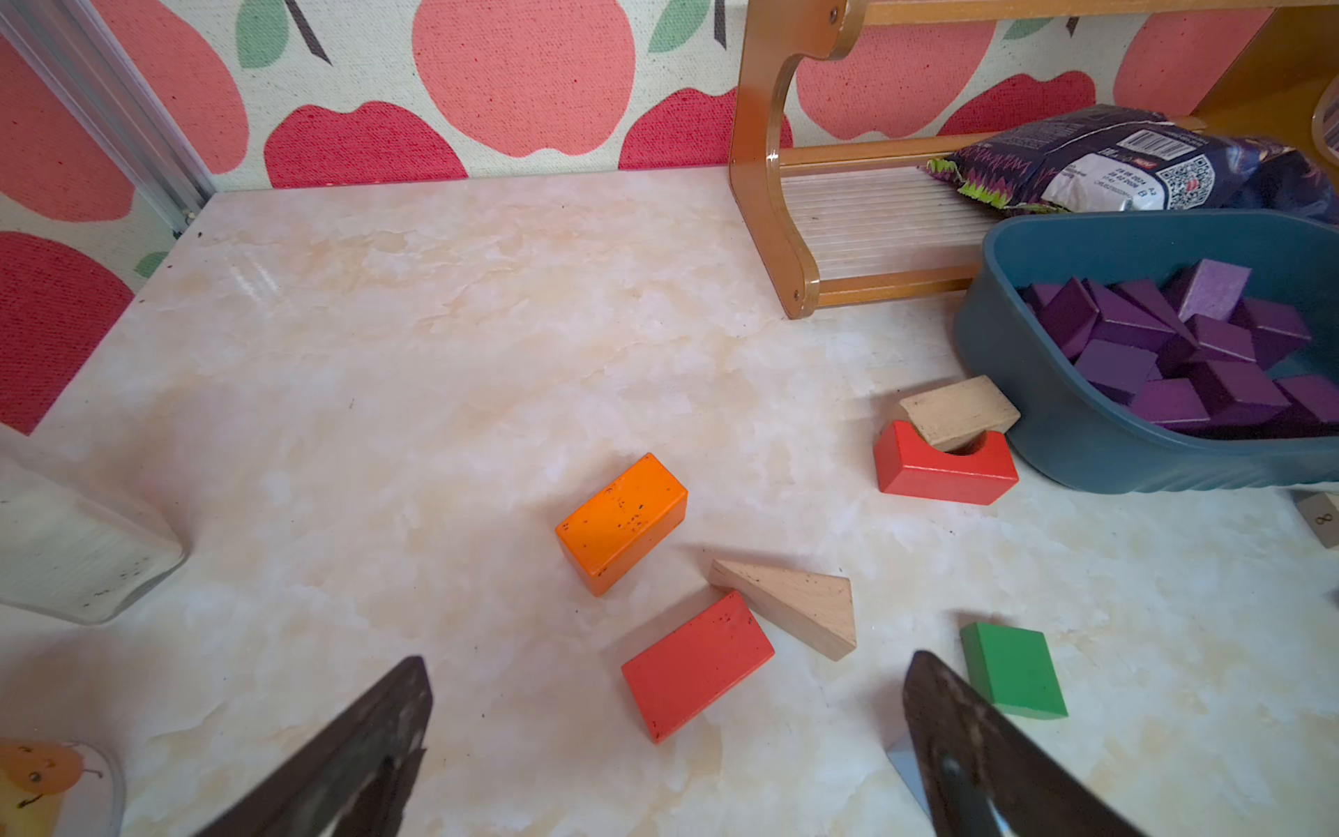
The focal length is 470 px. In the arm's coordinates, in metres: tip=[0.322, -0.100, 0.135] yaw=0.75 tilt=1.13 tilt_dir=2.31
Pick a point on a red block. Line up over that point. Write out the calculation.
Red block: pixel (695, 662)
Going straight down, the gripper lands at: (656, 731)
Offset right in the image ≈ 0.017 m
Offset up in the image ≈ 0.023 m
Image right, in the arm's axes = (cos(yaw), sin(yaw)) = (cos(0.75), sin(0.75)) = (0.732, 0.682)
Image up, in the arm's axes = (-sin(yaw), cos(yaw)) = (-0.682, 0.732)
Move = offset right * image right + offset up * image up = 0.017 * (0.732, 0.682) + 0.023 * (-0.682, 0.732) = (-0.003, 0.028) m
Target = tip + move = (0.322, -0.100) + (-0.003, 0.028) = (0.319, -0.072) m
Distance to move = sqrt((-0.003)^2 + 0.028^2) = 0.028 m
Lined up before moving (within 0.02 m)? 0.028 >= 0.02, so no
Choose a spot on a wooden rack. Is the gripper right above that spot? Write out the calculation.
Wooden rack: pixel (756, 181)
Going straight down, the gripper lands at: (656, 731)
Offset right in the image ≈ 0.076 m
Offset up in the image ≈ 0.337 m
Image right, in the arm's axes = (cos(yaw), sin(yaw)) = (cos(0.75), sin(0.75)) = (0.732, 0.682)
Image up, in the arm's axes = (-sin(yaw), cos(yaw)) = (-0.682, 0.732)
Move = offset right * image right + offset up * image up = 0.076 * (0.732, 0.682) + 0.337 * (-0.682, 0.732) = (-0.174, 0.299) m
Target = tip + move = (0.322, -0.100) + (-0.174, 0.299) = (0.148, 0.199) m
Distance to move = sqrt((-0.174)^2 + 0.299^2) = 0.346 m
Lined up (within 0.02 m)? 0.346 >= 0.02, so no
